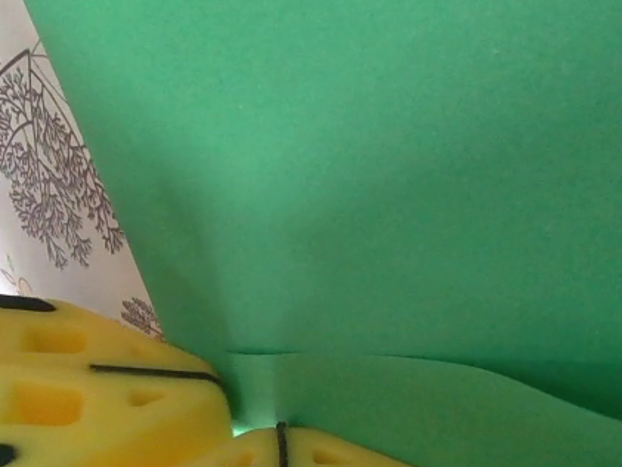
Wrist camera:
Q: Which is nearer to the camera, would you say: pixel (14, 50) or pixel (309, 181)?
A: Pixel (309, 181)
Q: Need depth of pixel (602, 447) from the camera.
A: 2.2 in
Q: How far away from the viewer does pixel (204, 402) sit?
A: 3.5 in
